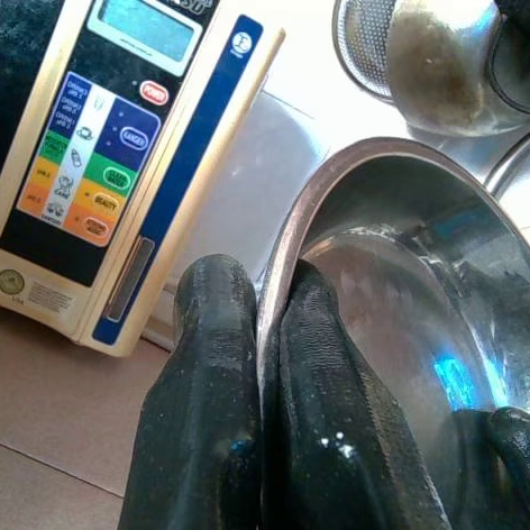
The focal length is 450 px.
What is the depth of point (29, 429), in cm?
27.4
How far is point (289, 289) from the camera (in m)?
0.084
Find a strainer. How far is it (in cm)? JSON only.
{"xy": [365, 45], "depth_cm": 42.6}
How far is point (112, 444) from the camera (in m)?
0.298
